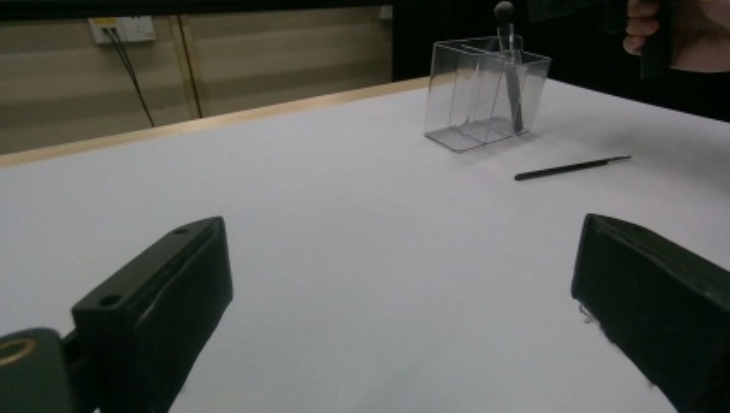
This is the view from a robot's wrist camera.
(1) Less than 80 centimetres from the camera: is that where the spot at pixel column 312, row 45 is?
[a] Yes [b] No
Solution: b
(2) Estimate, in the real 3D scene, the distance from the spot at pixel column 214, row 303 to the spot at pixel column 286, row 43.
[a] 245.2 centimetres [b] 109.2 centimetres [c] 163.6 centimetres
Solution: c
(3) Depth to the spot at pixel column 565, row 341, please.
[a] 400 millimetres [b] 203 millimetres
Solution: b
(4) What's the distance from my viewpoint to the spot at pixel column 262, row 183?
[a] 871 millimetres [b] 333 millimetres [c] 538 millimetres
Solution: b
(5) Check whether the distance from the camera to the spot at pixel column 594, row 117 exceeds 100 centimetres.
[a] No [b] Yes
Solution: a
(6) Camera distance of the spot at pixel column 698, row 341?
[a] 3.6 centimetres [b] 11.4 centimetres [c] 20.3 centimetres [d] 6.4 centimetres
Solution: d
